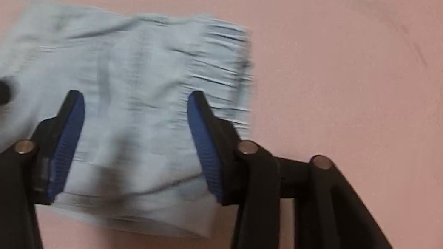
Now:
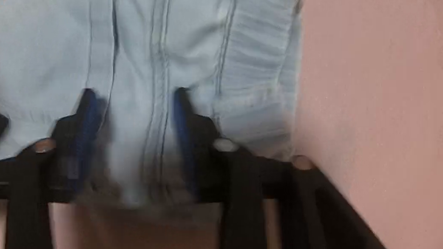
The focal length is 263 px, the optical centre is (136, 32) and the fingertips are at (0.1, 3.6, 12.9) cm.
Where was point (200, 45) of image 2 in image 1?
[164, 97]
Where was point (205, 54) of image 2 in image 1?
[168, 103]
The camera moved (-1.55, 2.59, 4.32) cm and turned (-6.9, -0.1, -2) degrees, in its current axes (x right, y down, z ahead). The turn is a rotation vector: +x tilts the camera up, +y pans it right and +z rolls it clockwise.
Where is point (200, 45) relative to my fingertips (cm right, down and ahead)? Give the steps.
Match in image 1: (164, 97)
Lens distortion: small
Without the rotation = (164, 97) rotated by (6.9, 0.1, 2) degrees = (162, 65)
Parallax in x = 162 - 200 = -38 px
Pixels from centre = 162 - 136 = 26 px
Depth = (focal length · move right - pixels from centre · move ahead) / parallax = (263 · (-1.55) - 26 · 4.32) / (-38) = (-407.65 - 112.32) / (-38) = -519.97 / (-38) = 13.7 cm
Right of the camera = (x - centre x) · depth / focal length = (200 - 136) · 13.7 / 263 = 3.3 cm
Down from the camera = (y - centre y) · depth / focal length = (45 - 32) · 13.7 / 263 = 0.7 cm
From the fingertips = (right, down, depth) - fingertips = (3.3, 0.7, 13.7) - (0.1, 3.6, 12.9) = (3.2, -2.9, 0.8) cm
Between the fingers? no
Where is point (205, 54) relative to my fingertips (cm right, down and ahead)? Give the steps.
Match in image 1: (168, 103)
Lens distortion: small
Without the rotation = (168, 103) rotated by (6.9, 0.1, 2) degrees = (166, 71)
Parallax in x = 166 - 205 = -39 px
Pixels from centre = 166 - 136 = 30 px
Depth = (focal length · move right - pixels from centre · move ahead) / parallax = (263 · (-1.55) - 30 · 4.32) / (-39) = (-407.65 - 129.6) / (-39) = -537.25 / (-39) = 13.8 cm
Right of the camera = (x - centre x) · depth / focal length = (205 - 136) · 13.8 / 263 = 3.6 cm
Down from the camera = (y - centre y) · depth / focal length = (54 - 32) · 13.8 / 263 = 1.2 cm
From the fingertips = (right, down, depth) - fingertips = (3.6, 1.2, 13.8) - (0.1, 3.6, 12.9) = (3.5, -2.4, 0.9) cm
Between the fingers? no
